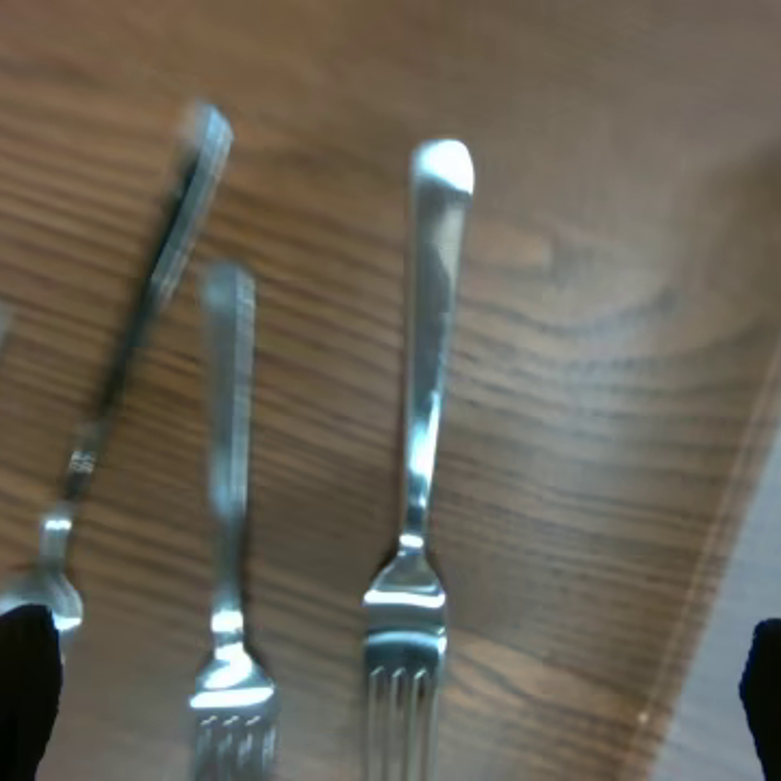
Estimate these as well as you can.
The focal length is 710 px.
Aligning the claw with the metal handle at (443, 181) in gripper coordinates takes 0.5 inches to the right and 1.4 inches up.
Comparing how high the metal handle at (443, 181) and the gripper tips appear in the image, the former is higher.
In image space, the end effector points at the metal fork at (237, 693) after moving down.
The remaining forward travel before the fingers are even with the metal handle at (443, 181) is 5.9 inches.
